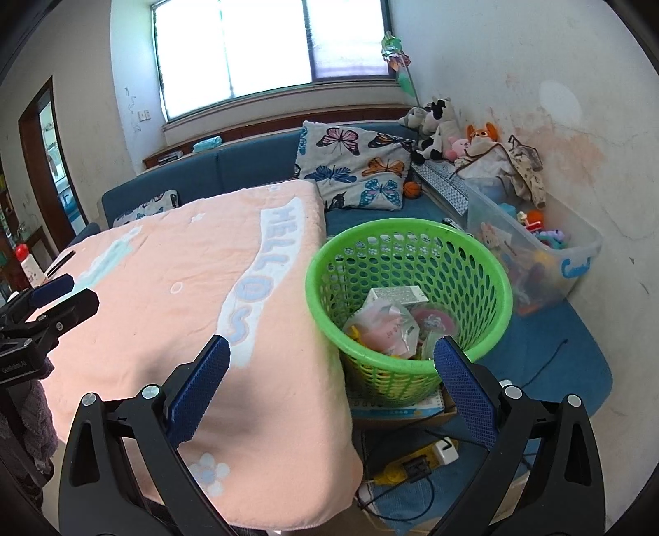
What's the camera's distance to the spot at pixel (489, 141)? (Unit: centimetres) Return JSON.
Answer: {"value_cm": 79.9}
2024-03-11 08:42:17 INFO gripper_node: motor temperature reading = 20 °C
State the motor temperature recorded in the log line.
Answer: 20 °C
Checking: how far is the spot at pixel (255, 410) from my camera right now? (Unit: centimetres) Return JSON.
Answer: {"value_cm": 20.1}
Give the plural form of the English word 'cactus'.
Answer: Cacti or cactuses
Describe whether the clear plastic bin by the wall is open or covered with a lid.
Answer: It is open, with toys piled inside it.
How far is the butterfly pillow at (354, 173) from me, looking through this camera? (Unit: centimetres) Return JSON.
Answer: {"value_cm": 117.7}
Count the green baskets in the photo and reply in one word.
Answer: One
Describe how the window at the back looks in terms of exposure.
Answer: Very bright and overexposed
